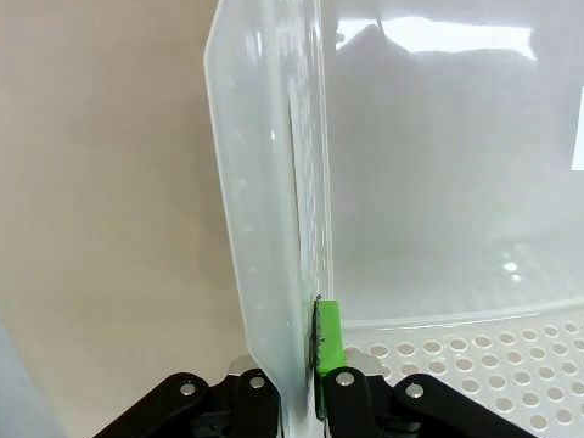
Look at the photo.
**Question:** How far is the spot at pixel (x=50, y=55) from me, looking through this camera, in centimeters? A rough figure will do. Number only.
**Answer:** 16

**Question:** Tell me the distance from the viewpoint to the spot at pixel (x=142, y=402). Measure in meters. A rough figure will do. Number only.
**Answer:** 0.09

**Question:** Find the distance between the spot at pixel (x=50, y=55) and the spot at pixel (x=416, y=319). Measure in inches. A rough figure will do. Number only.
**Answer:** 8

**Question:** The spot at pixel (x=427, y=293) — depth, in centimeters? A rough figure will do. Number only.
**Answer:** 21

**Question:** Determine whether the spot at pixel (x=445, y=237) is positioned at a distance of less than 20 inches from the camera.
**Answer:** yes

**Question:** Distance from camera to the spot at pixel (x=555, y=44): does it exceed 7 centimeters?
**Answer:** yes

